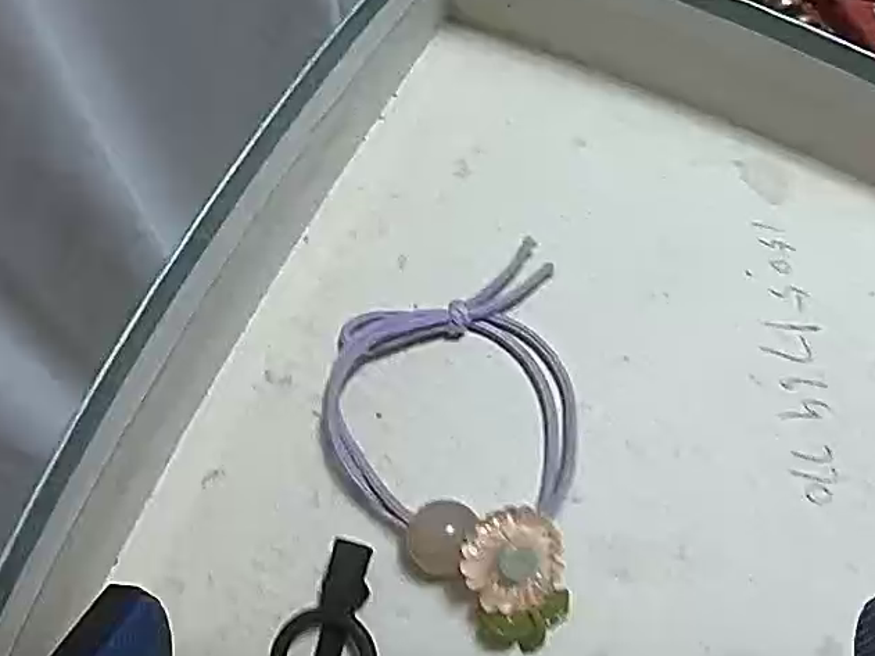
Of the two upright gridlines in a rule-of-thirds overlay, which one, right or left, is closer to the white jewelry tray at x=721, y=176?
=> Right
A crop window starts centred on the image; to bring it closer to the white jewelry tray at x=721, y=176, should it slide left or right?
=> Right
